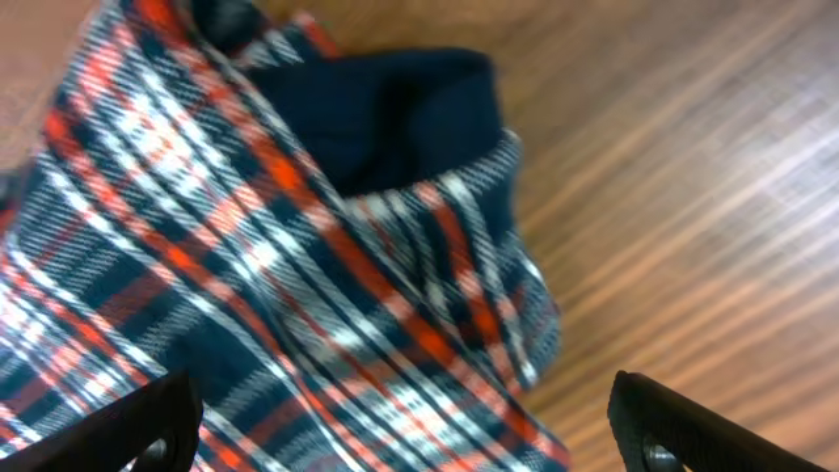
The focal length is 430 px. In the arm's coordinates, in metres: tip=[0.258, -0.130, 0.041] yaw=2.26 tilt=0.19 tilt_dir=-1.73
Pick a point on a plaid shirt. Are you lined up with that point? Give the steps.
Plaid shirt: pixel (350, 314)
Spot straight below the gripper: (424, 342)
Error right in the image ≈ -0.020 m
Error up in the image ≈ 0.007 m
Image right, in the arm's axes = (cos(yaw), sin(yaw)) = (cos(2.26), sin(2.26)) = (-0.636, 0.772)
Image up, in the arm's axes = (-sin(yaw), cos(yaw)) = (-0.772, -0.636)
Move = error right * image right + error up * image up = -0.020 * (-0.636, 0.772) + 0.007 * (-0.772, -0.636) = (0.007, -0.020) m
Goal = tip + move = (0.258, -0.130) + (0.007, -0.020) = (0.265, -0.150) m
Distance to move = sqrt(0.007^2 + (-0.020)^2) = 0.021 m
Lined up (within 0.02 m)? 0.021 >= 0.02, so no
